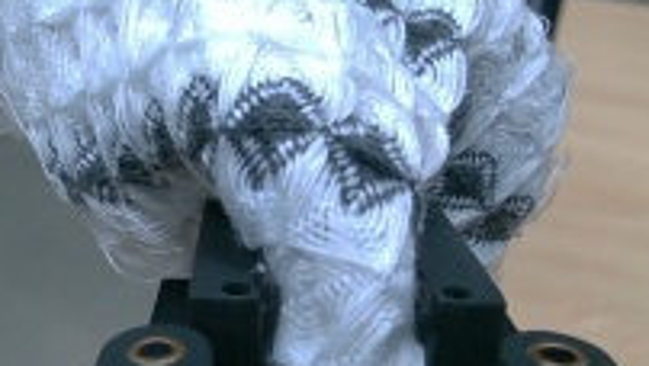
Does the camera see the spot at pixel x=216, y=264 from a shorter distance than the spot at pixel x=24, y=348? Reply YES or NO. YES
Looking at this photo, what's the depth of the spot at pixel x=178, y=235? Around 109 millimeters.
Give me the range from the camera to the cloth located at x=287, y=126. 84 millimeters, roughly.
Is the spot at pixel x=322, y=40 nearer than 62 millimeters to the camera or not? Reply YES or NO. NO
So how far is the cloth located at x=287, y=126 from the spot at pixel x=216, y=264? They're about 19 millimeters apart.
